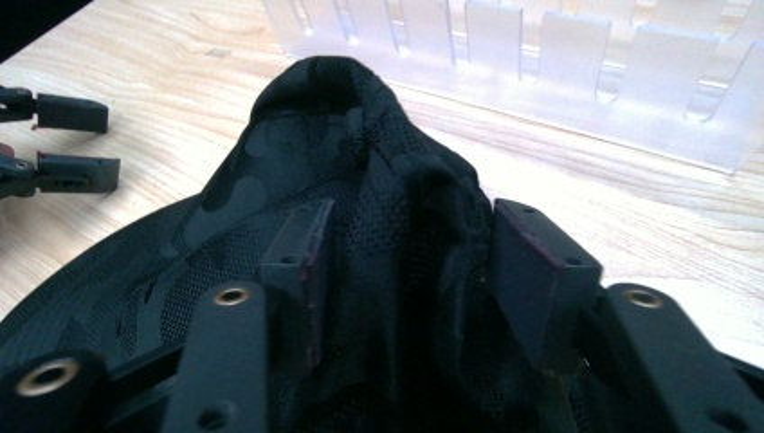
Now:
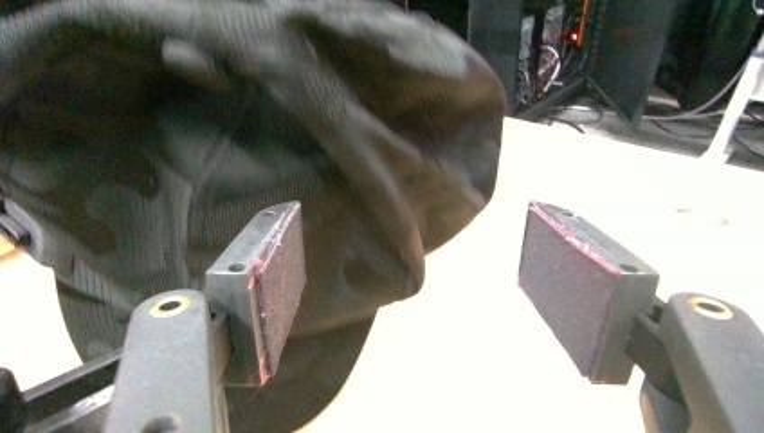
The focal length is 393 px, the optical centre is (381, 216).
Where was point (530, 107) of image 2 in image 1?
out of view
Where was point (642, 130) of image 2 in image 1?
out of view
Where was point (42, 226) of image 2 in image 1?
moved
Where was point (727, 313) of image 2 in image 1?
on the gripper
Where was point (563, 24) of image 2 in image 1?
out of view
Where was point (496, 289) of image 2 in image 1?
[461, 113]
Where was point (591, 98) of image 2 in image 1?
out of view
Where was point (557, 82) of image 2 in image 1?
out of view
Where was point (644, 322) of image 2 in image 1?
on the gripper
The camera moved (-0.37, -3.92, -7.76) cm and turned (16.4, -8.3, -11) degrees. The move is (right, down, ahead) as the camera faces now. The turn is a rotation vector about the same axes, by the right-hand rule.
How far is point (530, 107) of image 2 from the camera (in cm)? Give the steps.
Same point in image 1: out of view, so can't triangulate
Estimated depth ≈ 164.5 cm
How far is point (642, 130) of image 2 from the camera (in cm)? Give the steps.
Same point in image 1: out of view, so can't triangulate
Estimated depth ≈ 163.5 cm
